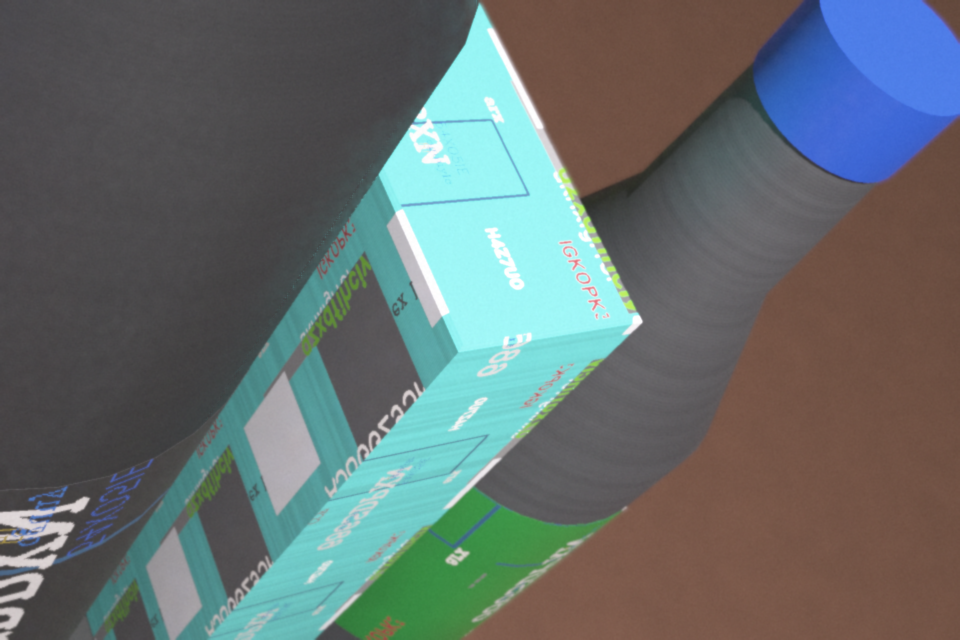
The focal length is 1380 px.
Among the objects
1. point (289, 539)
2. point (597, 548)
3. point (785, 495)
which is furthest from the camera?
point (785, 495)

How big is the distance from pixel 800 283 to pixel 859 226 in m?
0.22

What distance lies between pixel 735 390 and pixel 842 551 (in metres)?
0.25

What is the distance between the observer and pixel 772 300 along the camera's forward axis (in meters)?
1.99

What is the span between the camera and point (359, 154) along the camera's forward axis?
0.503 ft

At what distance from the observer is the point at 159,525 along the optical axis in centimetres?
30.1

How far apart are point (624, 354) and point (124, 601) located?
5.69 inches

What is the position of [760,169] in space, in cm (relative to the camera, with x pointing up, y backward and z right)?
(2.4, -22.3, 4.5)

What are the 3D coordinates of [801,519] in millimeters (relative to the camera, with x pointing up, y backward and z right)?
(-257, -1784, 415)

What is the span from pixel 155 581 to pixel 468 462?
94 millimetres

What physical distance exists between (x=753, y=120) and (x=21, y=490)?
0.408 feet

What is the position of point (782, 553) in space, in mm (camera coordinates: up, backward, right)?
(-293, -1736, 380)

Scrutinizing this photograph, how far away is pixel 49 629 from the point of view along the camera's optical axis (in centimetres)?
25.5

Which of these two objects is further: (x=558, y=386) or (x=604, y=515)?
(x=604, y=515)

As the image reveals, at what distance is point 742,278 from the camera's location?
239 mm

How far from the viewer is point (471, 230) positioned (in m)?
0.21

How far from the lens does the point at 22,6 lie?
0.12 metres

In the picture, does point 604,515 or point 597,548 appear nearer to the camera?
point 604,515

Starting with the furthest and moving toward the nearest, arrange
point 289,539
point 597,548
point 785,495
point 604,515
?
point 785,495 → point 597,548 → point 604,515 → point 289,539

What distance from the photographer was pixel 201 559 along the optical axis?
0.933 feet

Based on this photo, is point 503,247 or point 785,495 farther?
point 785,495

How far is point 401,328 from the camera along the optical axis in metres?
0.21

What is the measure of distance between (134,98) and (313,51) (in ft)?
0.06
